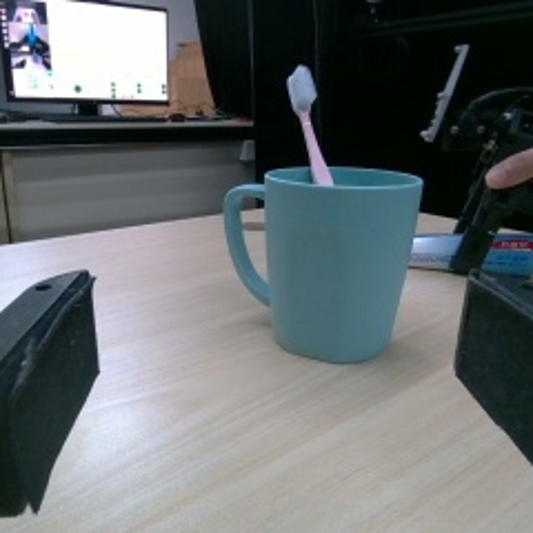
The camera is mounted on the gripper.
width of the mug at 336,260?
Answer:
0.108 m
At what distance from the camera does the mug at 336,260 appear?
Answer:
0.249 m
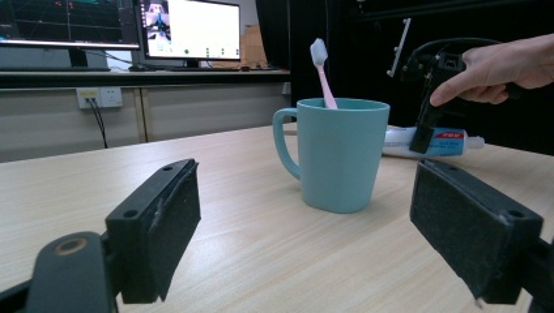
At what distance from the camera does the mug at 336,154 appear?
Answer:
0.250 m
